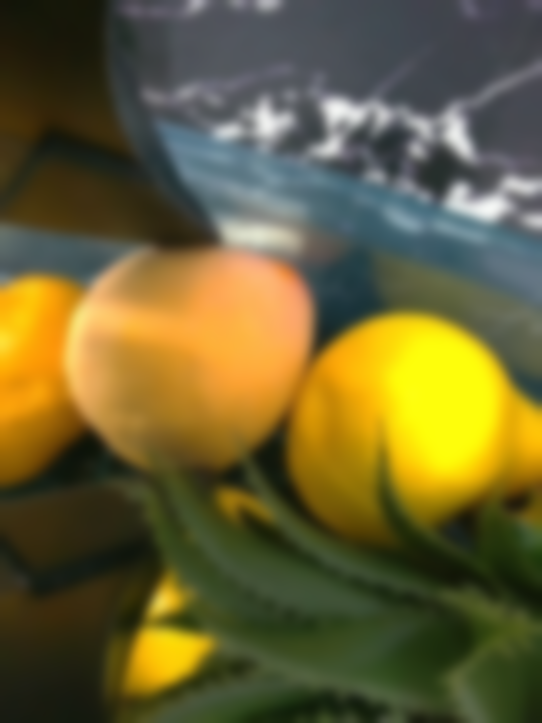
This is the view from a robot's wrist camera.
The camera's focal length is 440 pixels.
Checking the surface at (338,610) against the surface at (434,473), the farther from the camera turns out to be the surface at (434,473).
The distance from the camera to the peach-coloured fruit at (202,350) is 12.1 cm.
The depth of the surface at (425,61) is 19.1 cm.
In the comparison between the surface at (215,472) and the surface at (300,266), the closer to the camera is the surface at (215,472).
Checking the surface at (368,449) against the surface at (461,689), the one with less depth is the surface at (461,689).
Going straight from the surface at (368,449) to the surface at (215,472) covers 4.8 cm.
